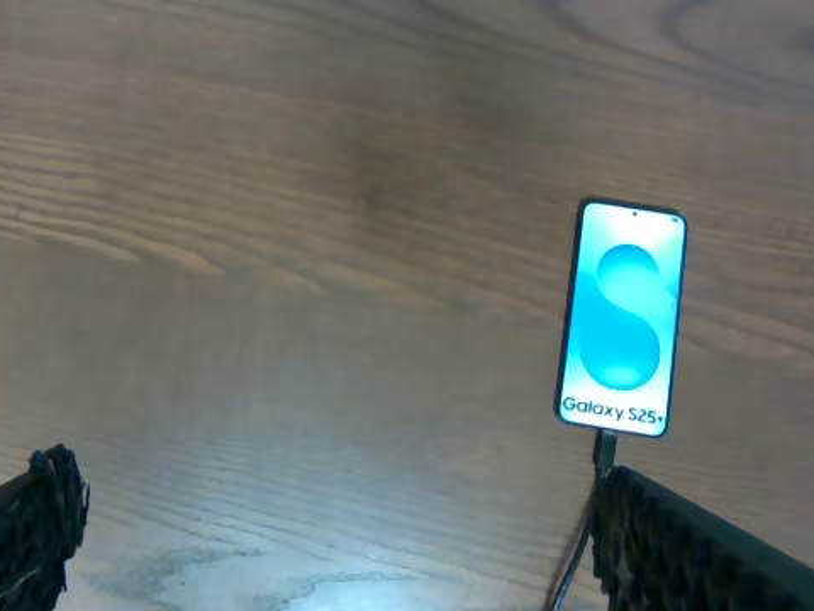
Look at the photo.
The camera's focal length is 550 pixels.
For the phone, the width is 0.074 meters.
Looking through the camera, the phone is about 0.377 meters away.
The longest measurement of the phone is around 0.156 meters.
